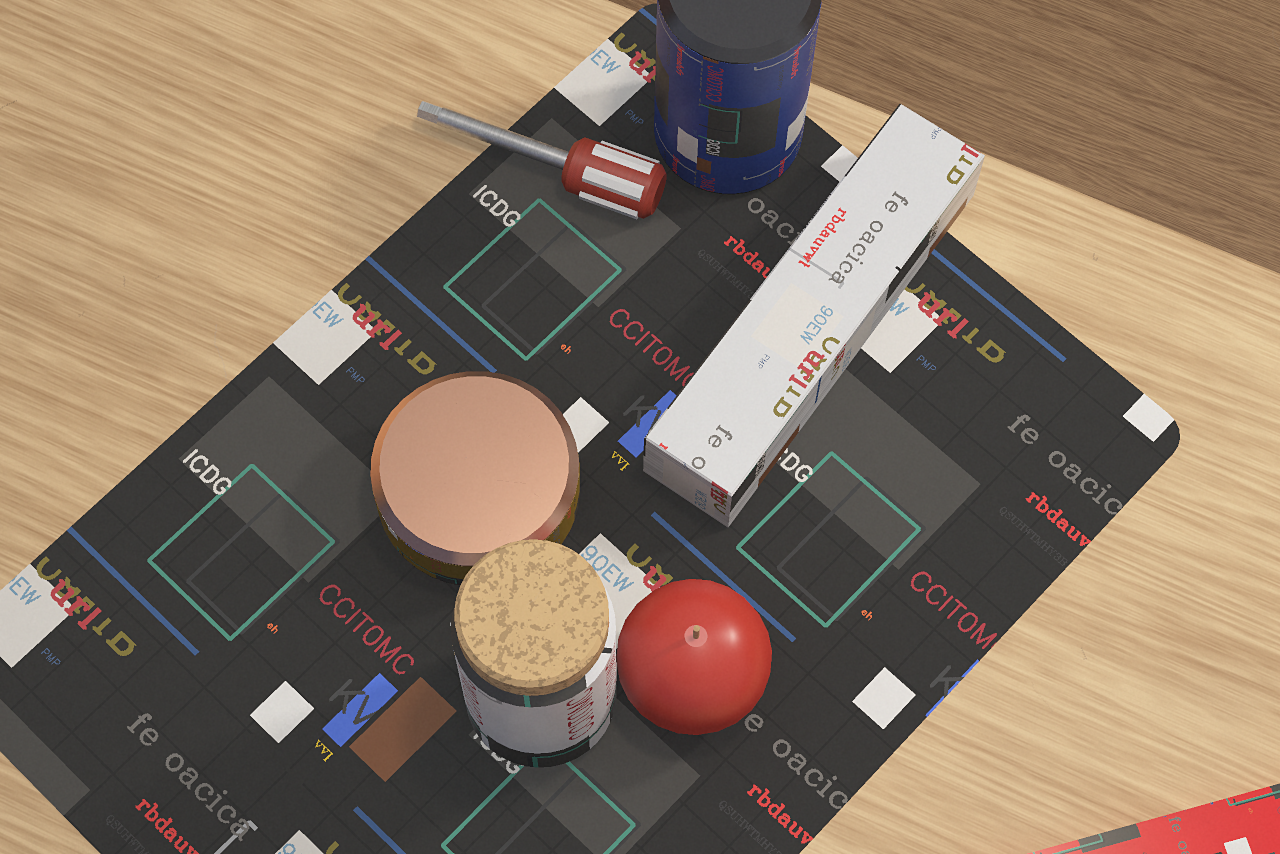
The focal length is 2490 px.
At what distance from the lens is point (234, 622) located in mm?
1022

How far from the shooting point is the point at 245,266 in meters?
1.082

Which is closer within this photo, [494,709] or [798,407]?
[494,709]

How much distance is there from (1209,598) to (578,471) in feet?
0.873

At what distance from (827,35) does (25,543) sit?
3.742 ft

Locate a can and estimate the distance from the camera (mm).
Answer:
(473,471), 1009 mm

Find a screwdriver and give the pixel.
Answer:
(581, 166)

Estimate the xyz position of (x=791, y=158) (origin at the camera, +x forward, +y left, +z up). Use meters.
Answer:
(1.090, -0.066, 0.118)

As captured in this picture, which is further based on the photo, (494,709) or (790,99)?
(790,99)

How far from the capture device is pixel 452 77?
43.97 inches

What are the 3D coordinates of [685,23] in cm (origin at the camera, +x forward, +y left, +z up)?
(98.7, -1.8, 16.0)

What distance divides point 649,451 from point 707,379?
1.49 inches

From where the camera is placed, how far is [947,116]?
2006 mm

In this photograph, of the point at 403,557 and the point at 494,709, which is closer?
the point at 494,709

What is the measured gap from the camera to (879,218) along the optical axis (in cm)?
104.8

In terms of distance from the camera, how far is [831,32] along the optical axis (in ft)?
6.674

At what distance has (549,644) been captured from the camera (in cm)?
89.8

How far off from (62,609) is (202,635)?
59 mm

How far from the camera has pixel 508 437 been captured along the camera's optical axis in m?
1.015
